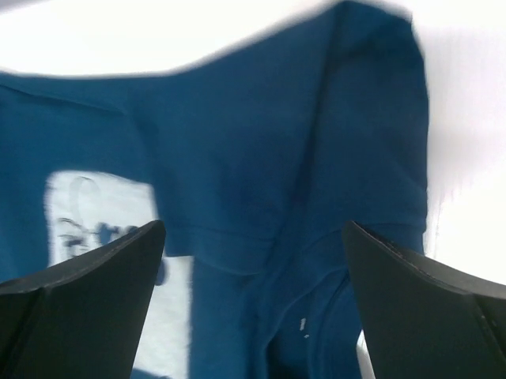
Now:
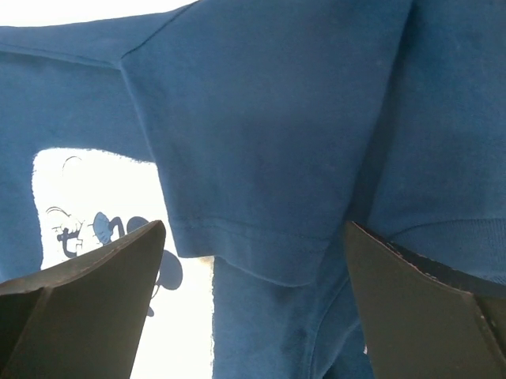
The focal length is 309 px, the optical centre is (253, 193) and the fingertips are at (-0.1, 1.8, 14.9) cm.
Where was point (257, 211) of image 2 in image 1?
[223, 220]
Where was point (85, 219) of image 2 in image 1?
[90, 228]
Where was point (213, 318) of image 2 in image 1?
[190, 307]
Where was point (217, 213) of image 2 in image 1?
[194, 222]
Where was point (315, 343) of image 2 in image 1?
[266, 325]
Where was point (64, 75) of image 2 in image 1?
[80, 115]
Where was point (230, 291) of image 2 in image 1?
[203, 284]
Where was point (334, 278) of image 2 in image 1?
[278, 273]
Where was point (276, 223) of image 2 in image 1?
[236, 229]
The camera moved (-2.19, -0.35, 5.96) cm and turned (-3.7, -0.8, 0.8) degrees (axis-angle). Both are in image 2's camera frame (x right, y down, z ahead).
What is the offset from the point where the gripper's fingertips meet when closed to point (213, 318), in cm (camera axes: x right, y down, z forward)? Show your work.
Same point in image 1: (190, 307)
Lens distortion: small
Corrected for the turn = (190, 307) rotated by (3.7, 0.8, -0.8) degrees = (197, 285)
Disparity in y = 285 - 318 = -33 px
Pixels from centre = 285 - 193 = 92 px
Depth = (focal length * move down - pixels from centre * move ahead) / disparity = (309 * (-0.35) - 92 * 5.96) / (-33) = (-108.15 - 548.32) / (-33) = -656.47 / (-33) = 19.9 cm
Right of the camera = (x - centre x) * depth / focal length = (213 - 253) * 19.9 / 309 = -2.6 cm
Down from the camera = (y - centre y) * depth / focal length = (318 - 193) * 19.9 / 309 = 8.1 cm
From the fingertips = (right, down, depth) - fingertips = (-2.6, 8.1, 19.9) - (-0.1, 1.8, 14.9) = (-2.5, 6.3, 5.0) cm
Would the fingertips close on that exact spot? no
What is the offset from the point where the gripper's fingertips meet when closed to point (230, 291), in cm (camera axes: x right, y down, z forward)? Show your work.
Same point in image 1: (203, 284)
Lens distortion: small
Corrected for the turn = (203, 284) rotated by (3.7, 0.8, -0.8) degrees = (209, 263)
Disparity in y = 263 - 291 = -28 px
Pixels from centre = 263 - 193 = 70 px
Depth = (focal length * move down - pixels from centre * move ahead) / disparity = (309 * (-0.35) - 70 * 5.96) / (-28) = (-108.15 - 417.2) / (-28) = -525.35 / (-28) = 18.8 cm
Right of the camera = (x - centre x) * depth / focal length = (230 - 253) * 18.8 / 309 = -1.4 cm
Down from the camera = (y - centre y) * depth / focal length = (291 - 193) * 18.8 / 309 = 6.0 cm
From the fingertips = (right, down, depth) - fingertips = (-1.4, 6.0, 18.8) - (-0.1, 1.8, 14.9) = (-1.3, 4.2, 3.9) cm
Would the fingertips close on that exact spot? no
